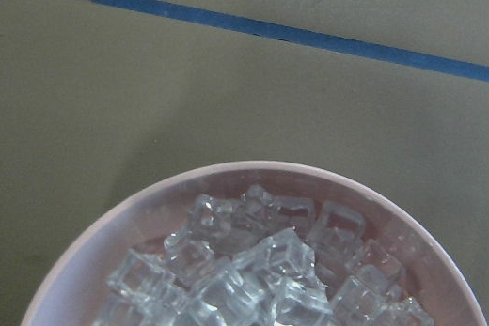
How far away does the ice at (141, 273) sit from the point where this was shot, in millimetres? I'd estimate 224 millimetres.
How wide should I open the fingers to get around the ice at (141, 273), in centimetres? Approximately 2 centimetres.
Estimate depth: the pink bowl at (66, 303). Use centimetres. Around 20 centimetres.
